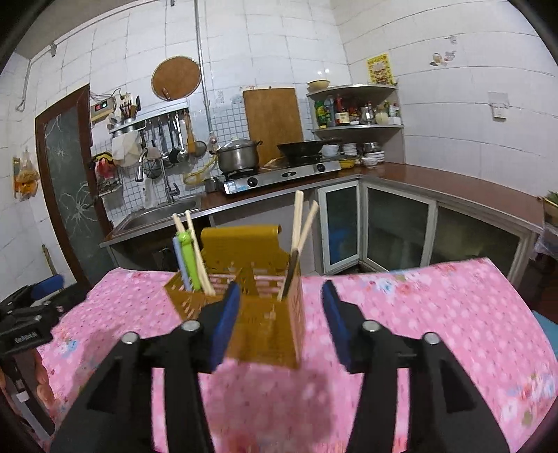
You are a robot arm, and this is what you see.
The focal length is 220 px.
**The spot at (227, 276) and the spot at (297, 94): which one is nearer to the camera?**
the spot at (227, 276)

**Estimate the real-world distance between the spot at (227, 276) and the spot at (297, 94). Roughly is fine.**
around 1.7 m

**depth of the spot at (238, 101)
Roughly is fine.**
around 1.4 m

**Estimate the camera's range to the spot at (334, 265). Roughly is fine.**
around 1.4 m

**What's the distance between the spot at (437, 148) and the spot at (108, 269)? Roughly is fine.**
around 2.6 m

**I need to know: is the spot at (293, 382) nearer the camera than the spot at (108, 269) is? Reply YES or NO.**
YES

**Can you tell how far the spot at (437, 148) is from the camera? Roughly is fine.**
around 1.1 m

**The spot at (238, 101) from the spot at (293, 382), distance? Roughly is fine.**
around 1.7 m

